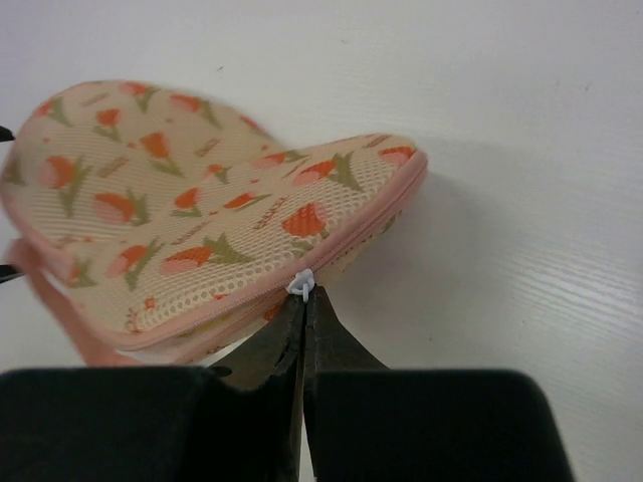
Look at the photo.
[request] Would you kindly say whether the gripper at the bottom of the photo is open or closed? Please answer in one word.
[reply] Closed
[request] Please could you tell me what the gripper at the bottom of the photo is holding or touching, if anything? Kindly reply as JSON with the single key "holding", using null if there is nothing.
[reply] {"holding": "pink-trimmed edge of a cream patterned mesh fabric item"}
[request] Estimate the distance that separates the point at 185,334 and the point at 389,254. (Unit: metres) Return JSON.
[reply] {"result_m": 0.16}
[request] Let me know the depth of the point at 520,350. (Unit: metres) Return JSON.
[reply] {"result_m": 0.23}
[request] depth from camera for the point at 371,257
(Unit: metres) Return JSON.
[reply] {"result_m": 0.27}
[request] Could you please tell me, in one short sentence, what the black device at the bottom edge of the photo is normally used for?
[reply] It is a gripper, normally used for grasping and moving objects.
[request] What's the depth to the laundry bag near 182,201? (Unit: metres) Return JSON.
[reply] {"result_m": 0.26}
